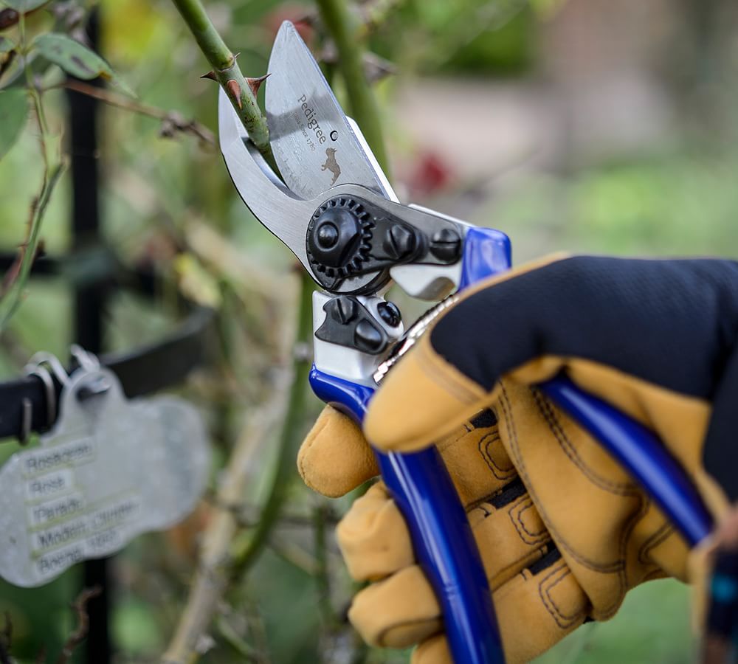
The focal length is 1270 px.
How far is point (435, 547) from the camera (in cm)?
35.2
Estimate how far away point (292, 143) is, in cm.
38.3
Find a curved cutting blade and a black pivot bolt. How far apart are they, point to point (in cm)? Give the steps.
Curved cutting blade: at (262, 183), depth ≈ 38.5 cm
Black pivot bolt: at (334, 236), depth ≈ 36.2 cm
Difference in the image plane ≈ 2.9 cm
Depth difference = 38.5 − 36.2 = 2.3 cm
Distance = √(difference in the image plane² + depth difference²) = √(2.9² + 2.3²) = 3.7 cm
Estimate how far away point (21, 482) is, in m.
0.445
